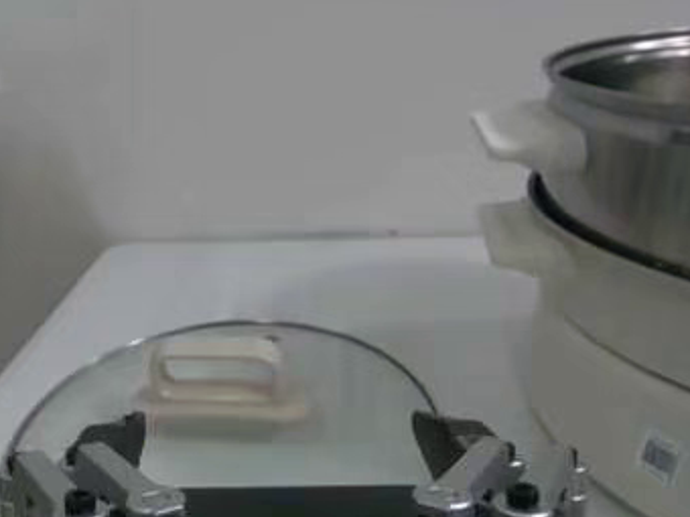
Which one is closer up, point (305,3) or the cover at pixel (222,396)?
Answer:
The cover at pixel (222,396)
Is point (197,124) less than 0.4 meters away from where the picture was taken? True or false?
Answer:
False
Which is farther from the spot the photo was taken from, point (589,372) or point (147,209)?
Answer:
Point (147,209)
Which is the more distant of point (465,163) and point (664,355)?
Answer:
Point (465,163)
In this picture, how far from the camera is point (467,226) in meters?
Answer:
0.732 meters
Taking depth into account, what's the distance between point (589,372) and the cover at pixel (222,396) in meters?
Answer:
0.211 meters
